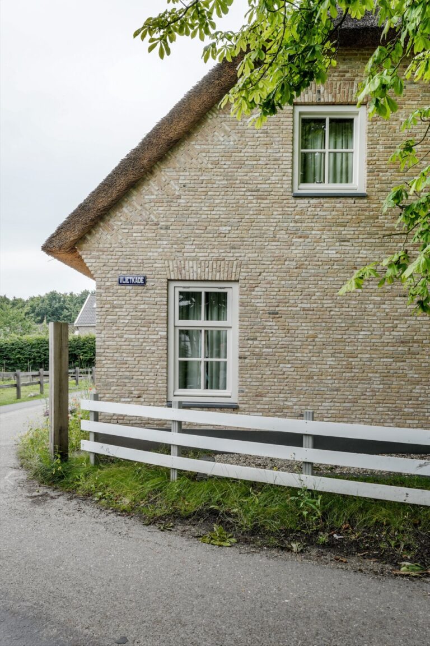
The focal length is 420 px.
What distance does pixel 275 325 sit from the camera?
6781 millimetres

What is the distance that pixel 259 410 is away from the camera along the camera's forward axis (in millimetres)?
6754

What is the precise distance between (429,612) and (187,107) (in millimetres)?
6798

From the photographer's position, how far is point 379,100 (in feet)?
11.0

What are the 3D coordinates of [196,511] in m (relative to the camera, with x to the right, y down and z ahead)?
(-0.19, 1.91, 4.28)

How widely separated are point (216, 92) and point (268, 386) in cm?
472

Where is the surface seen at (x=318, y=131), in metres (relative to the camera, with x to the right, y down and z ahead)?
(1.74, -3.20, 7.03)

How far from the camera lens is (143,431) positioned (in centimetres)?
507

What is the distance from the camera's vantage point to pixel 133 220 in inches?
272

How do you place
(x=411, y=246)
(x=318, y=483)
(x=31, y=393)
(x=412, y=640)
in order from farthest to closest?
1. (x=31, y=393)
2. (x=411, y=246)
3. (x=318, y=483)
4. (x=412, y=640)

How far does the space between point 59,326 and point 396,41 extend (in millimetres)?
4876

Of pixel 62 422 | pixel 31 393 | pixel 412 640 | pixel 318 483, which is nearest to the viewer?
pixel 412 640

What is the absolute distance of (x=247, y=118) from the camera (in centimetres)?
679

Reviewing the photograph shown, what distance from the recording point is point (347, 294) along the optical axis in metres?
6.70

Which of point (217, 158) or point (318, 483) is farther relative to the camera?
point (217, 158)

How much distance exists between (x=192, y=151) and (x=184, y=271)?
1.98m

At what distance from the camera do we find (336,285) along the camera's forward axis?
22.1ft

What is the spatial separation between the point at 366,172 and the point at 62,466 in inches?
246

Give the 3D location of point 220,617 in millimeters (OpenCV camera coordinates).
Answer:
(34, 1882, 2693)

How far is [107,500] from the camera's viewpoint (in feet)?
15.3

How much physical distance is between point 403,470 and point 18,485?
4.52 meters

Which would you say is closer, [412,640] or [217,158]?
[412,640]

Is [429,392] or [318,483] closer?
[318,483]
